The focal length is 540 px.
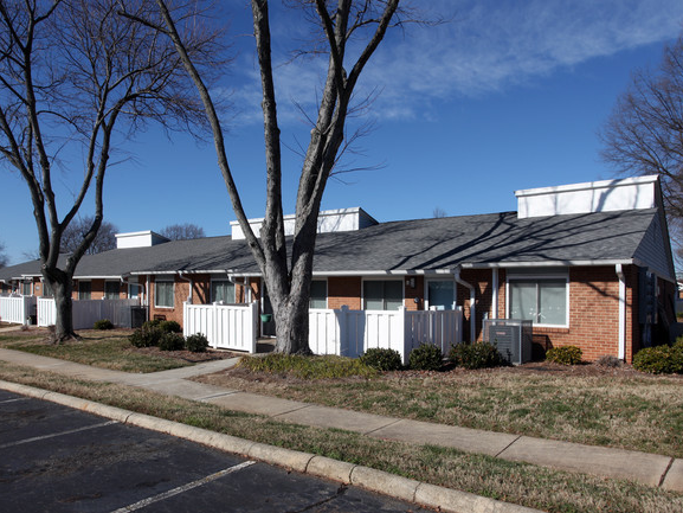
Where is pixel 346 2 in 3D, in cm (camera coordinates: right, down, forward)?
(10, -562, 1192)

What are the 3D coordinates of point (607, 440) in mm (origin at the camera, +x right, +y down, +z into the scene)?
(3193, 2201, 6481)

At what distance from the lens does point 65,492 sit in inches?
198

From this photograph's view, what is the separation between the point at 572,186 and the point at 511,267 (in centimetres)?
486

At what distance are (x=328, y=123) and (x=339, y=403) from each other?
21.1 feet

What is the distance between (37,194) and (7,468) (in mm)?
14305

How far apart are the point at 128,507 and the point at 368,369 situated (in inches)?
267

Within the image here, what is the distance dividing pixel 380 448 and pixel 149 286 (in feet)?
62.1

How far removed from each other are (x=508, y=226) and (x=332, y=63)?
7985 mm

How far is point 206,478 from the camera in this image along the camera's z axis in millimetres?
5448

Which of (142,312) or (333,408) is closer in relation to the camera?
(333,408)

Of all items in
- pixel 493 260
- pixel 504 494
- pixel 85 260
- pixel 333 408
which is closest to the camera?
pixel 504 494

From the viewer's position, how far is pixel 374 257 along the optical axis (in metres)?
16.1

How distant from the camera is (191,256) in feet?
77.2

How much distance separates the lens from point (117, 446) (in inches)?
258

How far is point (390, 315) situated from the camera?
12538 mm

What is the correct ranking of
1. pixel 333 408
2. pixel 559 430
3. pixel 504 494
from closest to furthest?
pixel 504 494 < pixel 559 430 < pixel 333 408

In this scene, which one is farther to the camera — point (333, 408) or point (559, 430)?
point (333, 408)

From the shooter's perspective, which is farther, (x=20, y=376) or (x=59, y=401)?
(x=20, y=376)

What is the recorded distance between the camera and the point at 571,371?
1129 centimetres

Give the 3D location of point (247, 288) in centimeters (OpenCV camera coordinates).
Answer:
(-314, 107, 1798)

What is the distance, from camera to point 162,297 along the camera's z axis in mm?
22566

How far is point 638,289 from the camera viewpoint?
1233 cm
